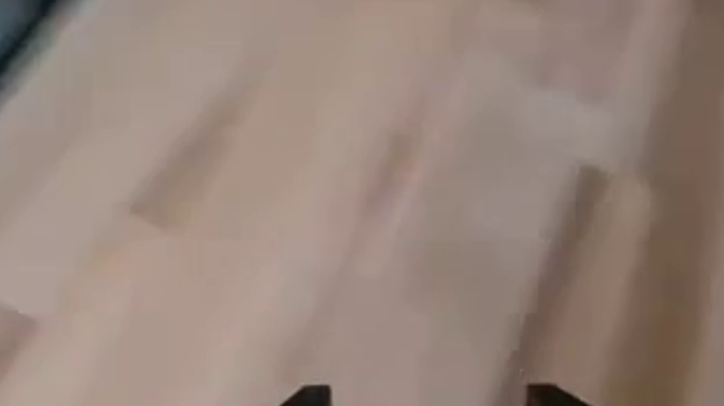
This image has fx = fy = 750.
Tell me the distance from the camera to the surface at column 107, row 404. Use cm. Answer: 35.2
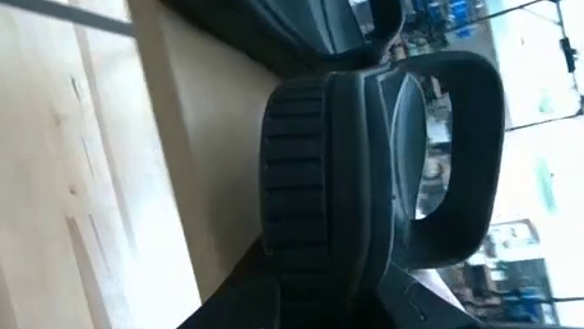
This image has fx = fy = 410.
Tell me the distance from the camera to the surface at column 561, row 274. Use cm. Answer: 351.8
